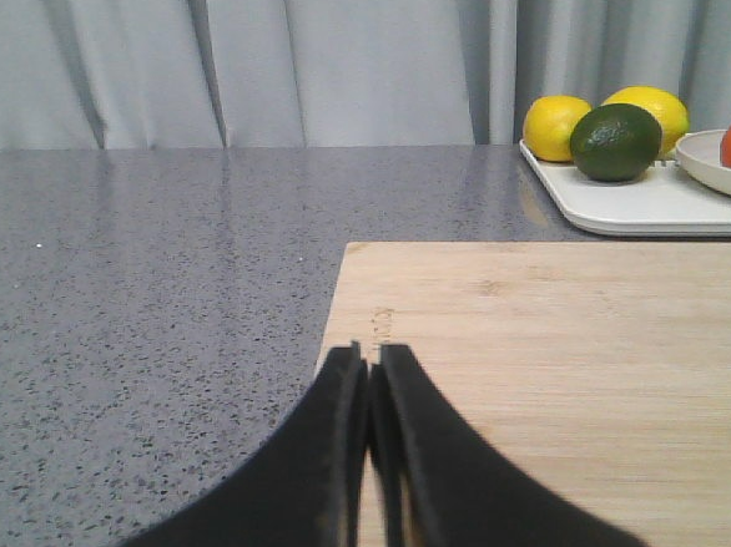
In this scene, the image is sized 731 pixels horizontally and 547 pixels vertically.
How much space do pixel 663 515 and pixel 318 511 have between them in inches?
6.23

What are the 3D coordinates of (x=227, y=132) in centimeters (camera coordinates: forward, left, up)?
(67.7, 15.4, 15.7)

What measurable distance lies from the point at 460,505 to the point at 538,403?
176 millimetres

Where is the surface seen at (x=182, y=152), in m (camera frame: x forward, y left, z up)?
(0.681, 0.204, 0.135)

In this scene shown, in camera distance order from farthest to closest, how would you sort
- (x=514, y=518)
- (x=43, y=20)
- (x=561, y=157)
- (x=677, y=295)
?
(x=43, y=20) → (x=561, y=157) → (x=677, y=295) → (x=514, y=518)

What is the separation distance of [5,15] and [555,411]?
0.677 metres

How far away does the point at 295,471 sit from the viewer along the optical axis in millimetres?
75

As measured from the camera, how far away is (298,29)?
2.085 feet

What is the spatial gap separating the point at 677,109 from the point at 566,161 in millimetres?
108

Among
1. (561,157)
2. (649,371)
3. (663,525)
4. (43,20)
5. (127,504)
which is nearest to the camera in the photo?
(663,525)

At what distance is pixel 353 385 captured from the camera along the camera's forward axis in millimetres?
104

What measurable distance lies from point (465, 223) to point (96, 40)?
453mm

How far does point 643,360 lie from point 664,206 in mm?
253

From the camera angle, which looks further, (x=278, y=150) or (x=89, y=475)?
(x=278, y=150)

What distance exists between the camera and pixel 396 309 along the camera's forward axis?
0.983ft

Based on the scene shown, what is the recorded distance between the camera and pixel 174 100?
659mm

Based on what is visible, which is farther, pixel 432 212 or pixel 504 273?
pixel 432 212

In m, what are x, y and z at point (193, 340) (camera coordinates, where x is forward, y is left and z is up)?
(0.309, 0.086, -0.033)

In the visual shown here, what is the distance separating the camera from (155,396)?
0.268 m

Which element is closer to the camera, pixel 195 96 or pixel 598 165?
pixel 598 165

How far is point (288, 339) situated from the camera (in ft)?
1.008

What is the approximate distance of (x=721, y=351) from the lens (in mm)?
261

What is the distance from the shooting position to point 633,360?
0.844 feet
